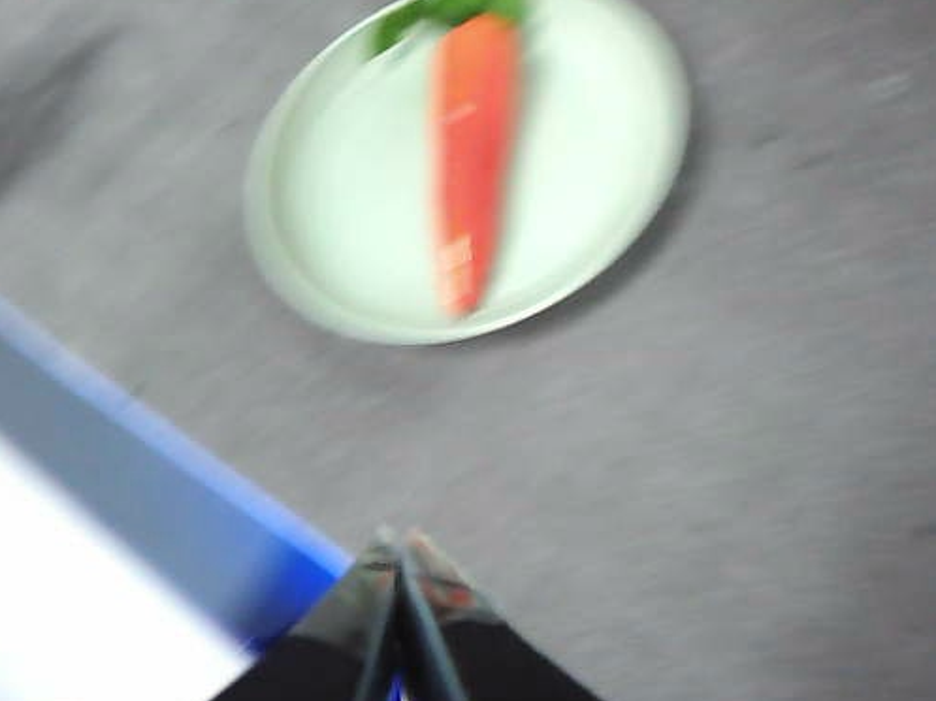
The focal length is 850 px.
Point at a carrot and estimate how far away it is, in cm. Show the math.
Position in the image: (475, 83)
Edge pixels: (476, 16), (476, 304)
Span in pixels = 304 − 16 = 288 px
Actual span ≈ 13.9 cm
Depth = focal length × actual span / span in pixels = 850 × 13.9 / 288 = 41.0 cm
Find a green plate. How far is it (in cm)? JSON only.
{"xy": [338, 196], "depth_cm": 43.4}
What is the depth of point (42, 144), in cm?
50.6
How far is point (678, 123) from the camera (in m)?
0.398
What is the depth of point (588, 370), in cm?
36.3
